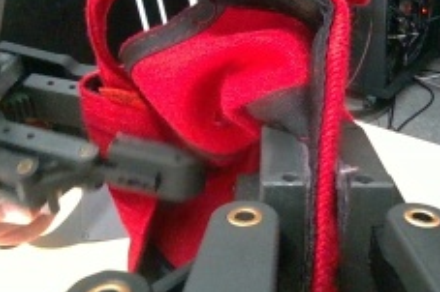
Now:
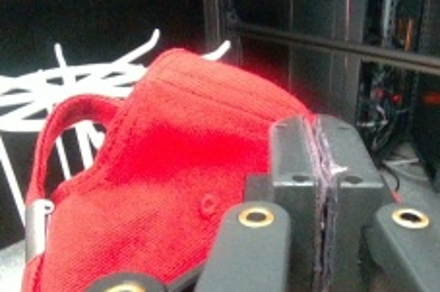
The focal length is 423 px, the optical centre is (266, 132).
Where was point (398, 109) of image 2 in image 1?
[429, 17]
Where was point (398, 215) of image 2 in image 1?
on the gripper
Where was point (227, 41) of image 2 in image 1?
out of view
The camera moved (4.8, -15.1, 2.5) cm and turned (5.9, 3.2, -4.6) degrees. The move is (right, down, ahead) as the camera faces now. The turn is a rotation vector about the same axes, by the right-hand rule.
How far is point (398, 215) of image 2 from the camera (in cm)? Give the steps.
Match in image 1: it moves with the camera, so can't triangulate
Depth ≈ 7.5 cm
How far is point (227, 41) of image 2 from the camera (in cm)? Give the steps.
Match in image 1: out of view, so can't triangulate
Depth ≈ 155.2 cm
